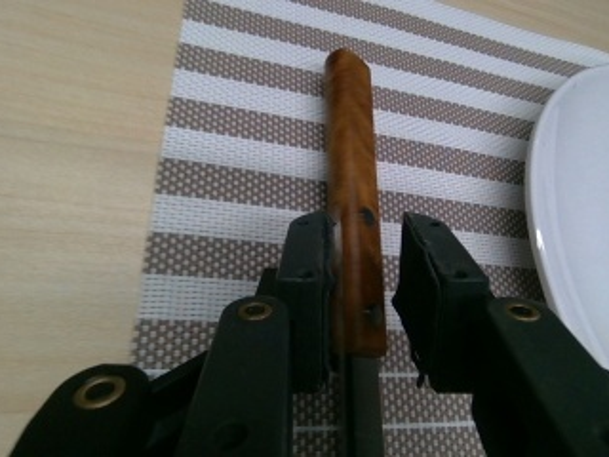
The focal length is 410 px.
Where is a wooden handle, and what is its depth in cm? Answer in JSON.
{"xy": [356, 301], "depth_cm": 9.0}
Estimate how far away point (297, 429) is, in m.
0.092
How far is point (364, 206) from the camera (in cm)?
10.1
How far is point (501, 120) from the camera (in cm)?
16.9
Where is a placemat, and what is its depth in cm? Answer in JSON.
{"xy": [467, 71], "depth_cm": 17.6}
